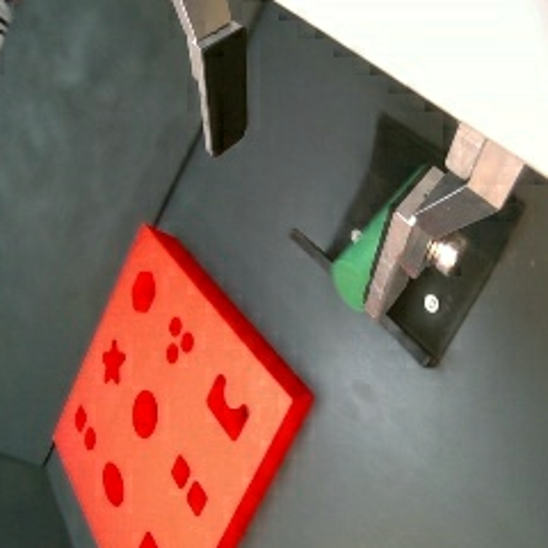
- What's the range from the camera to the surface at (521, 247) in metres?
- 0.268 m
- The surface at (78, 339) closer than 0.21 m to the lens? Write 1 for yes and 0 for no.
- 0
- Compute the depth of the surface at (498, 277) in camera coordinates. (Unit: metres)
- 0.273 m
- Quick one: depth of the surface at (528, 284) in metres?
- 0.263 m
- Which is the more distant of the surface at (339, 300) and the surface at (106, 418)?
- The surface at (106, 418)
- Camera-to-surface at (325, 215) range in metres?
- 0.350 m
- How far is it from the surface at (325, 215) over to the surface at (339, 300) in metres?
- 0.064 m
